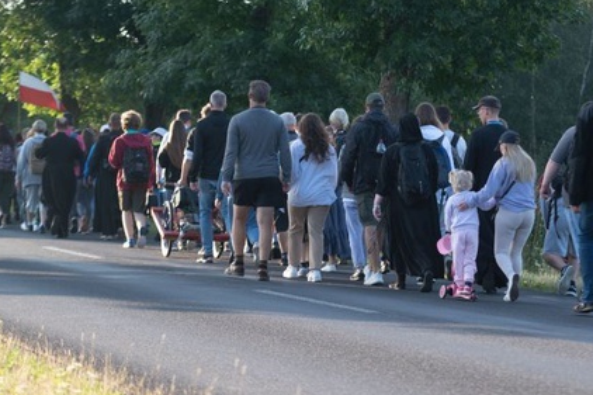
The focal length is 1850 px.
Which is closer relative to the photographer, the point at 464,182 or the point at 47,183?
the point at 464,182

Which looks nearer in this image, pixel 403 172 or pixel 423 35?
pixel 403 172

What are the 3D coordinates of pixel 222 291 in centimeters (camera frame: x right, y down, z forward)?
(-70, 90, 1772)

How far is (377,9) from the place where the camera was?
29.8m

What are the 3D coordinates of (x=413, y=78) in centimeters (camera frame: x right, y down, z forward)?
(196, -200, 3078)

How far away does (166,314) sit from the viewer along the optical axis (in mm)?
14927

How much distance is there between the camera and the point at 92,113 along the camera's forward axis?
52.6 metres

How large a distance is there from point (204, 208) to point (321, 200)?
3.25 meters

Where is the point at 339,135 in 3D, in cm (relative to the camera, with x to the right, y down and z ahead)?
(50, -73, 2171)

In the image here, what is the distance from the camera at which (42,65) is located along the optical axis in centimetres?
4656

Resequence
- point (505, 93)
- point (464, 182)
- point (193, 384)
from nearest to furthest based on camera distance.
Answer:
point (193, 384) → point (464, 182) → point (505, 93)

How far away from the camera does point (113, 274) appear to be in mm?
20074

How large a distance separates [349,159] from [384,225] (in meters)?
0.89

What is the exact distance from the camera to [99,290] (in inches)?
692

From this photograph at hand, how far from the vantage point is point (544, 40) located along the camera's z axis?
32428 mm

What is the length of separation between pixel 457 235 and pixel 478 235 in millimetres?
492

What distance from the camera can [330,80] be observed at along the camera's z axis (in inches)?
1499

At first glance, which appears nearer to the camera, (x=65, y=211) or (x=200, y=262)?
(x=200, y=262)

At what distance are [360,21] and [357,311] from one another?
586 inches

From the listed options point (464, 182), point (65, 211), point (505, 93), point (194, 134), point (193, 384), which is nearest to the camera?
point (193, 384)

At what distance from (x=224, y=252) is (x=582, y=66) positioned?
164 ft

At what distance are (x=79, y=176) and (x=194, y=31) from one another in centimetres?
657

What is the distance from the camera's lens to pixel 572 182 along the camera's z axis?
1563 centimetres
